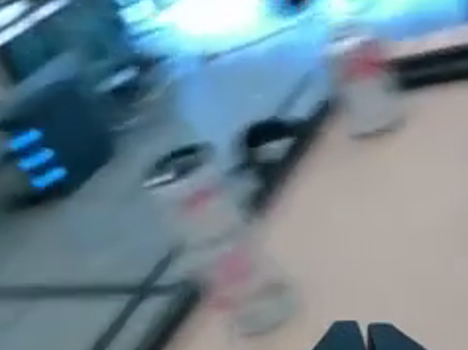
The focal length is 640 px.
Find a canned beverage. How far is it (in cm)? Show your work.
Pixel: (242, 282)
Edge pixels: (189, 258), (249, 224)
Span in pixels = √((249 − 189)² + (258 − 224)²) = 69 px
Physical span ≈ 5.4 cm
Depth = focal length × physical span ÷ span in pixels = 640 × 5.4 ÷ 69 = 50.1 cm
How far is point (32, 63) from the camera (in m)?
4.24
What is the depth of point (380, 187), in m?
0.69
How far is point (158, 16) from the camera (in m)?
4.68
